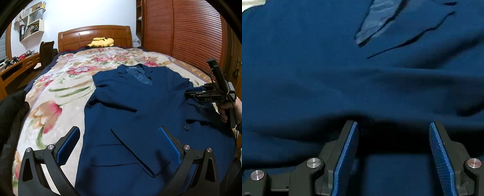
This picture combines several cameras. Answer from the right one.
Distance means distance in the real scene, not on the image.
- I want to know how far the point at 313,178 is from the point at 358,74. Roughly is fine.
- Approximately 9 centimeters.
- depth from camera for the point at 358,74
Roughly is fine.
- Roughly 15 centimeters from the viewpoint.
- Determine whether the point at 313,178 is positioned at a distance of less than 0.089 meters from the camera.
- Yes.
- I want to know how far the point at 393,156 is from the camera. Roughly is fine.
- Roughly 13 centimeters.
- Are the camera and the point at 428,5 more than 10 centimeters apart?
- Yes.
